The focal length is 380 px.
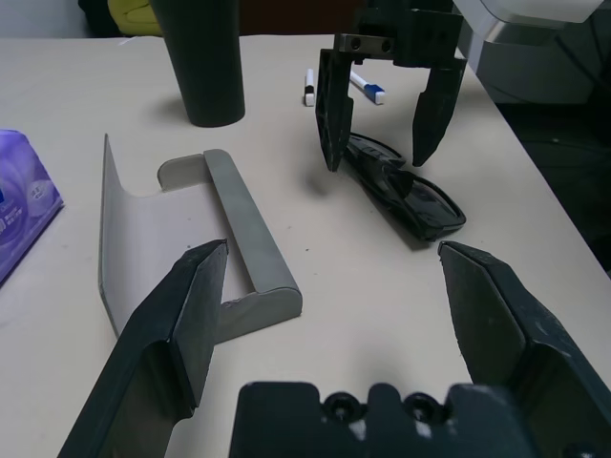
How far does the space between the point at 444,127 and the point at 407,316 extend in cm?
14.2

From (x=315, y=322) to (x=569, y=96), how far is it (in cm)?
228.2

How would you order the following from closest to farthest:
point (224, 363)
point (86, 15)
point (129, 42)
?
1. point (224, 363)
2. point (129, 42)
3. point (86, 15)

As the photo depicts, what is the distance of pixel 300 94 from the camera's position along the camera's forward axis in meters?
0.437

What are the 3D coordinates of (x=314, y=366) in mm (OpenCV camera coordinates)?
(4, 62, 168)

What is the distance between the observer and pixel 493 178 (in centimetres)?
27.7

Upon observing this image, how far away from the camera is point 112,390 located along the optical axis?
0.067 meters

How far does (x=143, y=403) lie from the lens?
2.87 inches

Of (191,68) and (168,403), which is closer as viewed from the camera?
(168,403)

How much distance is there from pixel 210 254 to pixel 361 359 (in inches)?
3.69

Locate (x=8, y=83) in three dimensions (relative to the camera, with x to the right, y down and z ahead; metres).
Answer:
(-0.417, -0.202, 0.521)

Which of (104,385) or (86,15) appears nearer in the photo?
(104,385)

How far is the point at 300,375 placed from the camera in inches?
6.49

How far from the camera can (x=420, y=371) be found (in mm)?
163

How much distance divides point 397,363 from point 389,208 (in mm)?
113

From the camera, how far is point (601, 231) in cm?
129.7

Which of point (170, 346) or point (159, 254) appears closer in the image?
point (170, 346)

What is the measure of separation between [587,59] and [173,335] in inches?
92.33

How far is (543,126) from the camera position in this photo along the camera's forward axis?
75.32 inches

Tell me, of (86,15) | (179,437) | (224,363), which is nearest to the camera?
(179,437)

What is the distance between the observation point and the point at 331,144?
24.2cm

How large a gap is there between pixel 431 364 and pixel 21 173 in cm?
26.5

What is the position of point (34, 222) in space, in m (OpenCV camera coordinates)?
(-0.178, -0.004, 0.243)
